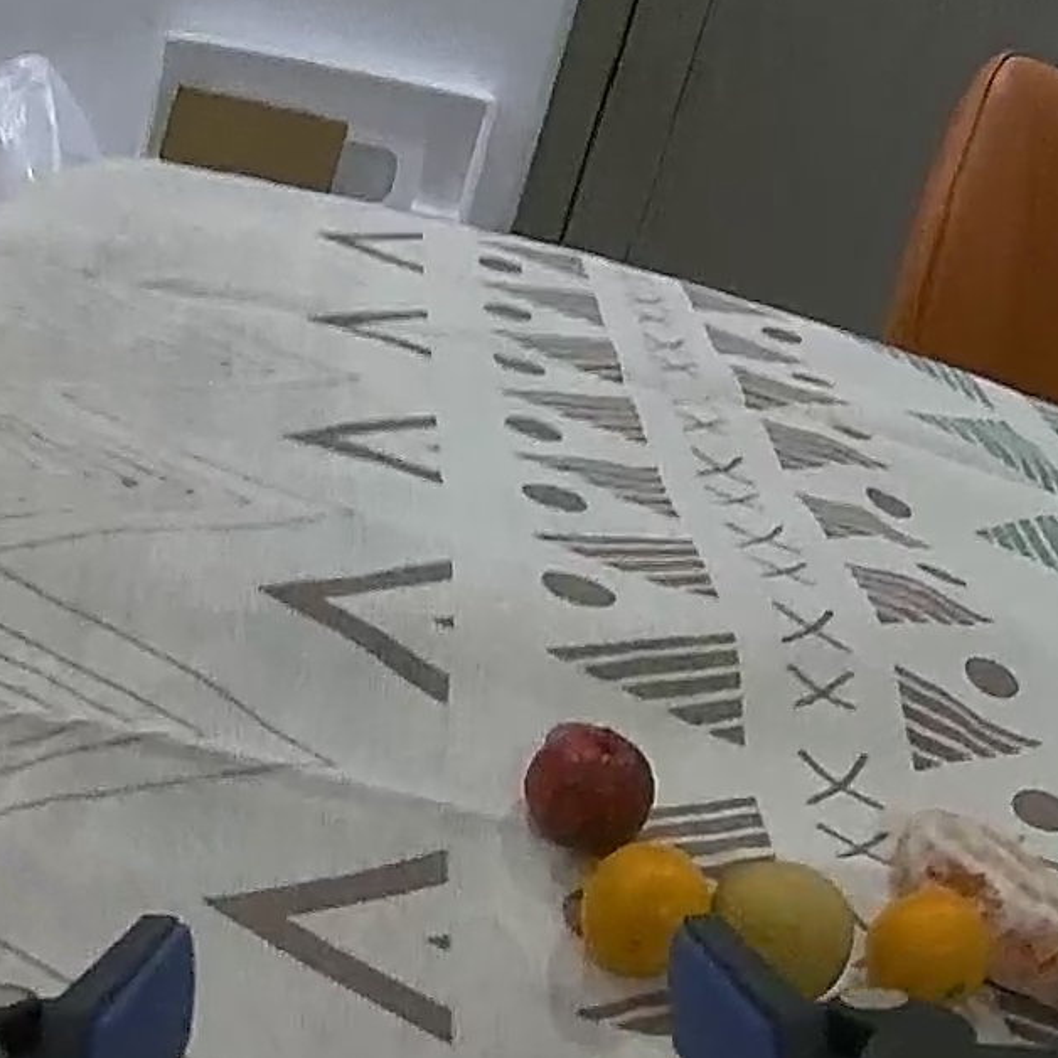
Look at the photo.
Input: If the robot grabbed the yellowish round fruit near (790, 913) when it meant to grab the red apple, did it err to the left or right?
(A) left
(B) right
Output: (B) right
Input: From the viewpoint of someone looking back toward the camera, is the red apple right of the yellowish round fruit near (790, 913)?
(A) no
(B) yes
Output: (B) yes
